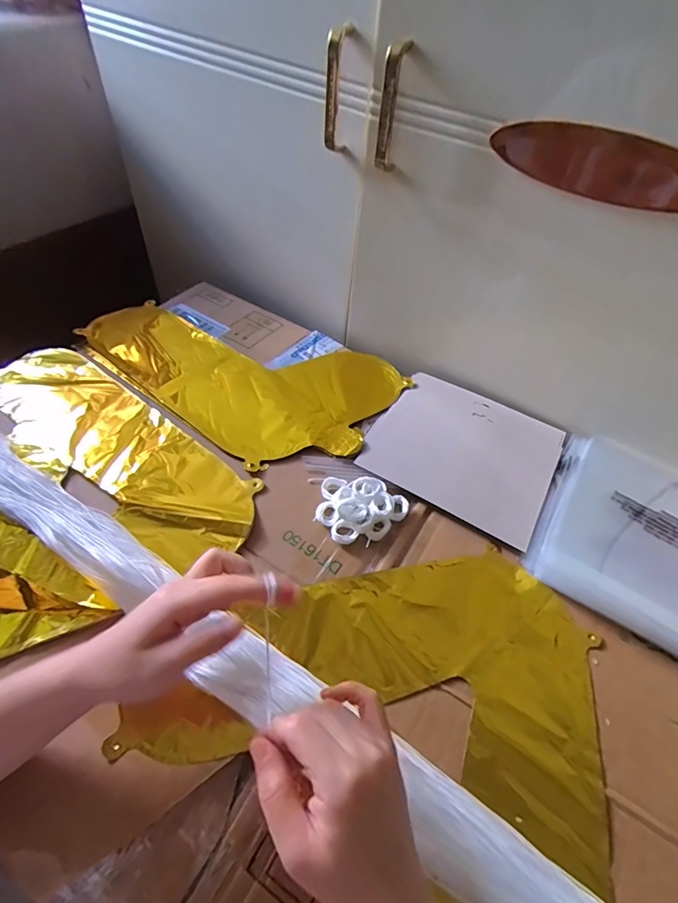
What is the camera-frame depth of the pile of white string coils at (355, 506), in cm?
44.1
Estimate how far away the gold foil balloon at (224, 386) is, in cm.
58.6
